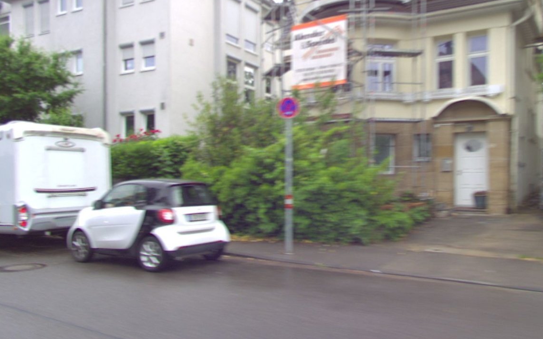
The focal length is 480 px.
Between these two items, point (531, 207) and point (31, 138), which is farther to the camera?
point (531, 207)

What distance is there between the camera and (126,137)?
719 inches

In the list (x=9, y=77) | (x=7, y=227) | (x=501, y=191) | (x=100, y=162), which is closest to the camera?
(x=7, y=227)

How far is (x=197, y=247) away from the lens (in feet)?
26.9

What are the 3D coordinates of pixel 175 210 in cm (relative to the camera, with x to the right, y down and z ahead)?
(-158, 67, 799)

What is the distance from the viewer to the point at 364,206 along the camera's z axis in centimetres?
1043

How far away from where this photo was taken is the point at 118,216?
8.29 m

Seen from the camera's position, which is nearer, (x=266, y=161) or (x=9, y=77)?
(x=266, y=161)

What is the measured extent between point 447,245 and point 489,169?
240 inches

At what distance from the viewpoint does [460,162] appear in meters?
14.8

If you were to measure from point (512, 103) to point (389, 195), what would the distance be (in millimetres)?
6040

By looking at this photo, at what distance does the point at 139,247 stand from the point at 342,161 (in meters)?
4.71

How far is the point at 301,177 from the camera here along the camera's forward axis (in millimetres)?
10509

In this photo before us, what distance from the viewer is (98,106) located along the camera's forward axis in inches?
833

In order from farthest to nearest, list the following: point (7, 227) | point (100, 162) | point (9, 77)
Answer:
point (9, 77) → point (100, 162) → point (7, 227)

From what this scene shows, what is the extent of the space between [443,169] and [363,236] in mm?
6003

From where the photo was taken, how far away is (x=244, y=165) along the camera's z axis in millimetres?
10866

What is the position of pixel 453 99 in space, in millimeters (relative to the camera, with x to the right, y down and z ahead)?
(5505, -2059, 14126)

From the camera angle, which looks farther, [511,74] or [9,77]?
[9,77]

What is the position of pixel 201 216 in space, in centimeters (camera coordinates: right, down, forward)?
(-121, 80, 842)

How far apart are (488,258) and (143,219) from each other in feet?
19.4

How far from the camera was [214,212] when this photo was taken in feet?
28.8

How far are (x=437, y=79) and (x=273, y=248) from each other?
8.97 meters
